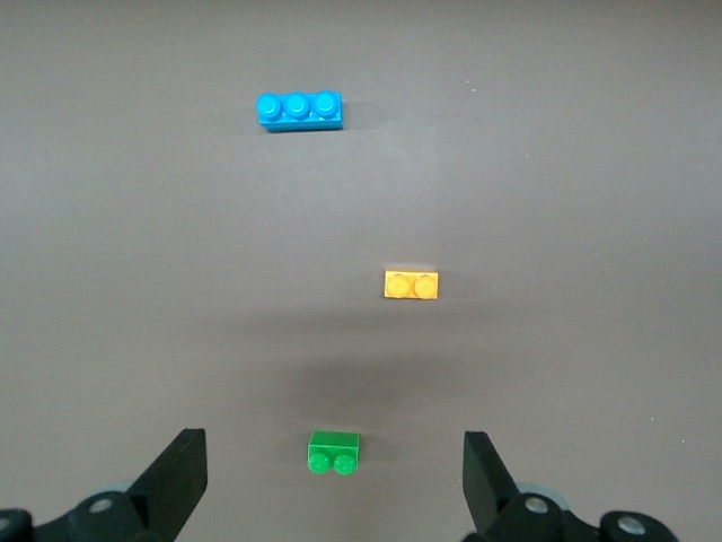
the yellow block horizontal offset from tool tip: Right 5 cm.
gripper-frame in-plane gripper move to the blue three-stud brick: Left 7 cm / up 21 cm.
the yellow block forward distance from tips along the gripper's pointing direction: 35 cm.
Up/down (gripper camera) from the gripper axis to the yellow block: Up.
